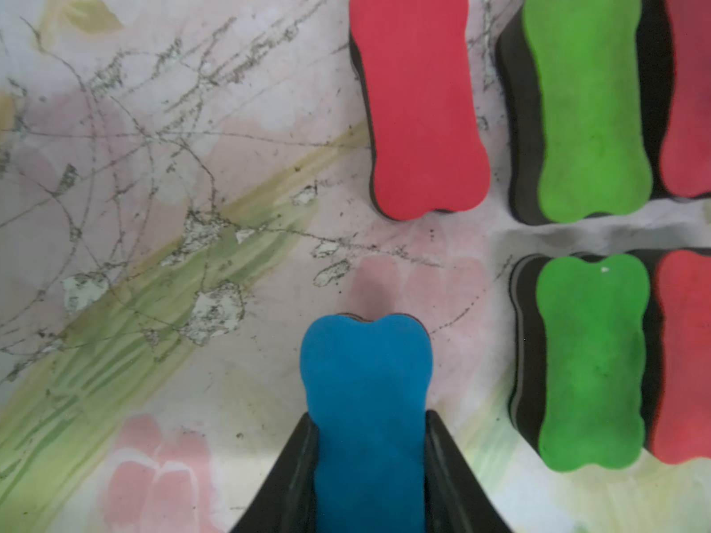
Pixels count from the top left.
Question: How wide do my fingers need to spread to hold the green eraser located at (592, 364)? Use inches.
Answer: I'd estimate 1.4in.

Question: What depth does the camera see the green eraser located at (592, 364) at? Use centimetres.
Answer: Its depth is about 10.5cm.

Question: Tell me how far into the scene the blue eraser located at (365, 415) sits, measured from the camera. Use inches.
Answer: That's 3.3in.

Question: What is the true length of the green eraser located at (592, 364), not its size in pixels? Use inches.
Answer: close to 2.7in

